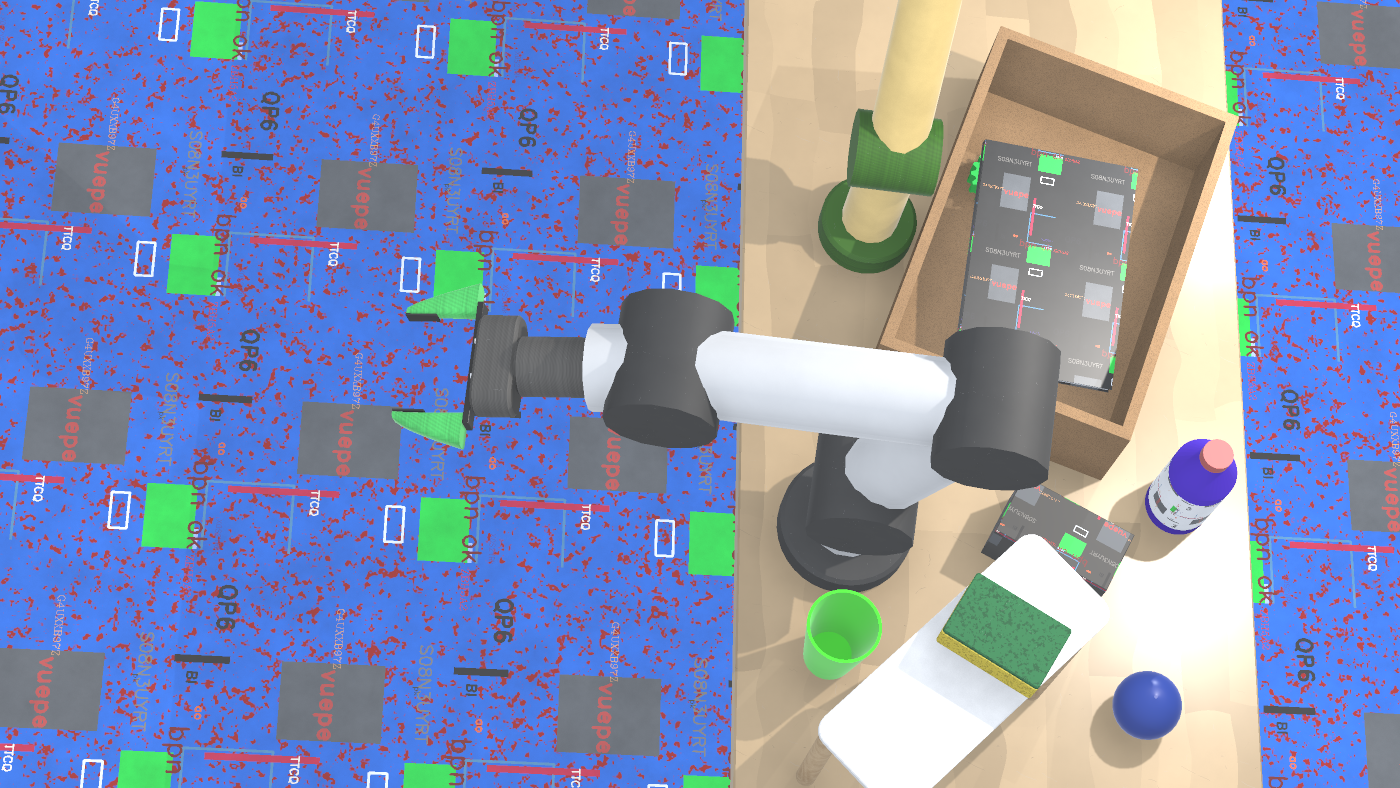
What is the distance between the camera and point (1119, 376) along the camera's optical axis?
279.2cm

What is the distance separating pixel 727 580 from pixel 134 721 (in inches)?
29.90

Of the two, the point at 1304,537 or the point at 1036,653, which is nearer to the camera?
the point at 1036,653

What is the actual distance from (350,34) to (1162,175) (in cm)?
129.1

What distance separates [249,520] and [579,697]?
47.4 centimetres

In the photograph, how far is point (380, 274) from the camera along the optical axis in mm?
3579

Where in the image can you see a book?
[1051, 254]

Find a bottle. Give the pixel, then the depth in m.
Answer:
(1191,485), 2.634 m

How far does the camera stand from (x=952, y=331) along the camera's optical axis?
279.0cm

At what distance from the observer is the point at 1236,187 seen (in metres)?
3.75

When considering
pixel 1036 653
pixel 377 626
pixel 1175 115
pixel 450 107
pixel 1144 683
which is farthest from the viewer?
pixel 450 107

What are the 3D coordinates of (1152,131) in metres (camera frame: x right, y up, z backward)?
(0.472, 0.274, -2.843)

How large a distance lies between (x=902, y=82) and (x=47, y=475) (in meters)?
1.40

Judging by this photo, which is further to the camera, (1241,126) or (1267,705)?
(1241,126)

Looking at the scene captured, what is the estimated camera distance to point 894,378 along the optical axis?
2339mm

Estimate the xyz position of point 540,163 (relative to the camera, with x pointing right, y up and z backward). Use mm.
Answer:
(-214, 310, -3659)

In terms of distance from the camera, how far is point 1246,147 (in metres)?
3.78

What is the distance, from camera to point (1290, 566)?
3563 mm

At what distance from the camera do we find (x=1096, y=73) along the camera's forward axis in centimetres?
278.2
